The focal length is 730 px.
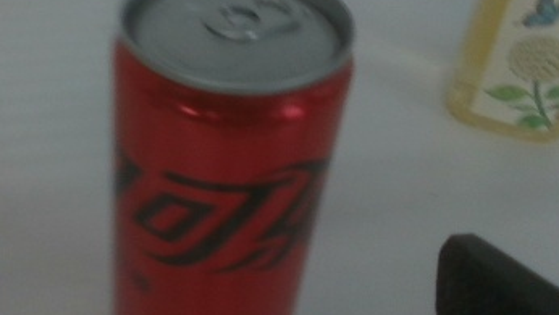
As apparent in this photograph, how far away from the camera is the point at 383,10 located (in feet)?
1.57

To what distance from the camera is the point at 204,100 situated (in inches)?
6.19

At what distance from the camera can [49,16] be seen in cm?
42.5

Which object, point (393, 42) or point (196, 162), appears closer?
point (196, 162)

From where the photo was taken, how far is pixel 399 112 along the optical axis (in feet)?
1.30

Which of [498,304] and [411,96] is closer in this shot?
[498,304]

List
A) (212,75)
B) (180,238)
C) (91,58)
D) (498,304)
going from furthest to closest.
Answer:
(91,58)
(180,238)
(212,75)
(498,304)

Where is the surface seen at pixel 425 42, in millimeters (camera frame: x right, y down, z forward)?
(87, -69, 451)

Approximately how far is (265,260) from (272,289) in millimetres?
18

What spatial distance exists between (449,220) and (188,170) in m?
0.20

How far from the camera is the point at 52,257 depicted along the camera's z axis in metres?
0.29

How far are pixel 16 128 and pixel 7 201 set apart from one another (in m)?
0.05

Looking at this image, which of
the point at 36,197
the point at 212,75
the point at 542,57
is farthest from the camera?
the point at 542,57

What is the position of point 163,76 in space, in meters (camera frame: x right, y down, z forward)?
(-0.025, -0.018, 0.158)

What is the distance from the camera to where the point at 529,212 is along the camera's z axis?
347mm

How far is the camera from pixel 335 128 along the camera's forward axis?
0.609 ft

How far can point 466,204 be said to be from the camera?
1.138 ft

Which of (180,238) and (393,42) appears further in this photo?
(393,42)

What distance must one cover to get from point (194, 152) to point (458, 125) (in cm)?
25.5

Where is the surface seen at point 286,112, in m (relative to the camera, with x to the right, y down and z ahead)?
(0.002, -0.010, 0.162)

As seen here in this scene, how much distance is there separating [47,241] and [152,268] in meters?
0.12

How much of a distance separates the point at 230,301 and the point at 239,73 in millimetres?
67

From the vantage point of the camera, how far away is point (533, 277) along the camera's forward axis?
10.7 cm
